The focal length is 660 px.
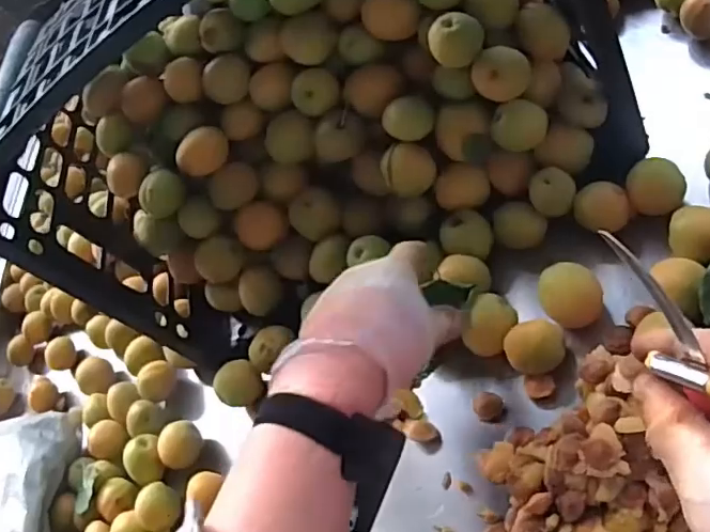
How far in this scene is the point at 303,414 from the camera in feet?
1.09

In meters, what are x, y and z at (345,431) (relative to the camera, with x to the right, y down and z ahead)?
(-0.005, 0.086, 0.334)

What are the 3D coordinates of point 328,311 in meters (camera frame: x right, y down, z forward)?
(-0.016, 0.027, 0.395)

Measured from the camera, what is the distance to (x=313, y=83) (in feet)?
1.81

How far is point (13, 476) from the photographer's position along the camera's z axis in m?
0.62

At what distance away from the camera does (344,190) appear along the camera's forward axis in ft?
1.91

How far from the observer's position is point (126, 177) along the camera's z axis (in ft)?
2.03

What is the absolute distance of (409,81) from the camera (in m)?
0.56

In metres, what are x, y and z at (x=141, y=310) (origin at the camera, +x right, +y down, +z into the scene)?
(-0.199, 0.034, 0.594)

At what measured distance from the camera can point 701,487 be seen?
0.752 ft

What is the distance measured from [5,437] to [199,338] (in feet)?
0.91

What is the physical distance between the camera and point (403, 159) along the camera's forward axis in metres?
0.53

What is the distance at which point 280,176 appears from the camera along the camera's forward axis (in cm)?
60.3
